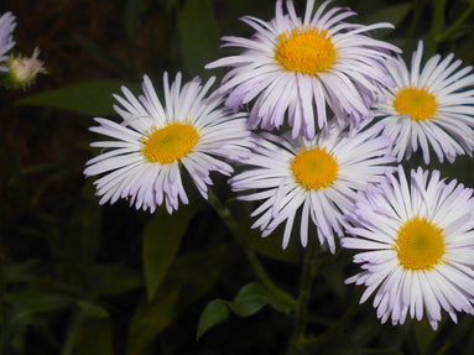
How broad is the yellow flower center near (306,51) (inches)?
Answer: 0.5 in wide.
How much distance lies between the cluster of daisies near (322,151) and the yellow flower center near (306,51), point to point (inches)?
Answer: Somewhere around 0.9 in.
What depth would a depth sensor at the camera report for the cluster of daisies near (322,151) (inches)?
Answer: The camera is 8.0 in from the cluster of daisies near (322,151).
